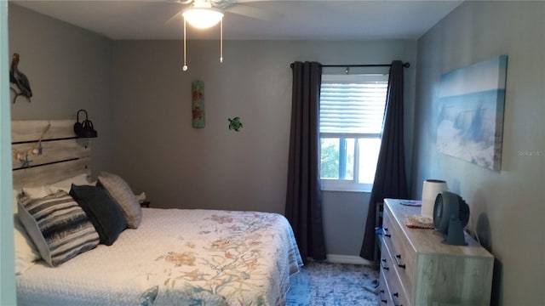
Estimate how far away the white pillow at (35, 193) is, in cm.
244.1
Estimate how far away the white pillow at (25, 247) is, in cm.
218.9
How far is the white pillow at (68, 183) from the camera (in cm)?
299.8
